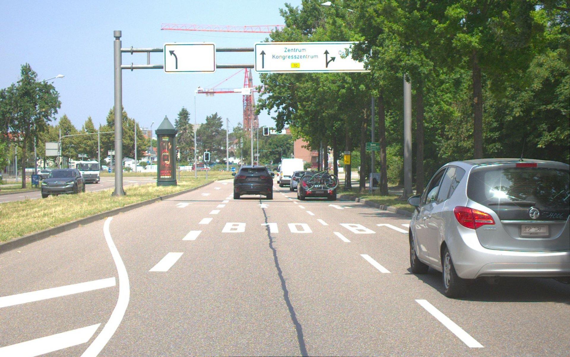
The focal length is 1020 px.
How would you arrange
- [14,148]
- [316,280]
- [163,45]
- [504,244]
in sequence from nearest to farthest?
1. [504,244]
2. [316,280]
3. [163,45]
4. [14,148]

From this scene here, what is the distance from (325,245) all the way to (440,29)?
10220 millimetres

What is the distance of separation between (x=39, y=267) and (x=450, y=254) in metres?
6.28

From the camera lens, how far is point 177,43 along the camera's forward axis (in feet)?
142

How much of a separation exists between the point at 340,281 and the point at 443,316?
319 cm

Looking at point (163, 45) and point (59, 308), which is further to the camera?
point (163, 45)

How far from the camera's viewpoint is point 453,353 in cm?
835

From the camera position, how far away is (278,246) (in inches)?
753

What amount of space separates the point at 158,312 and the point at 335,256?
7034 millimetres

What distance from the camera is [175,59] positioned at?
43.1 meters

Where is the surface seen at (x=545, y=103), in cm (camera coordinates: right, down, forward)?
(1211, -328, 4688)

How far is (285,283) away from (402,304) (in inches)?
91.8

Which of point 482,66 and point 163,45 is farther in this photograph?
point 163,45

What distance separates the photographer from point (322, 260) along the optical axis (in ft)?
54.1

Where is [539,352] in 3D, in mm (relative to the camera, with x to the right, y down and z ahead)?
(2127, 1463, 8424)

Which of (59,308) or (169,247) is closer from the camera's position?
(59,308)

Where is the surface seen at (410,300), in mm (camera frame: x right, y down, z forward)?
(1442, 1415, 11561)

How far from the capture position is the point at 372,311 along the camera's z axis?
35.1ft

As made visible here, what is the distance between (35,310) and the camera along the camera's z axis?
10688 millimetres

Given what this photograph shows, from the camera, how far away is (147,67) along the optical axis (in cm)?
4330

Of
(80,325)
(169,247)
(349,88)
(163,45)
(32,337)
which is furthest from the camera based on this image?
(349,88)

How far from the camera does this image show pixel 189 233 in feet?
73.4

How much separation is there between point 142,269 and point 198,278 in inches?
65.6
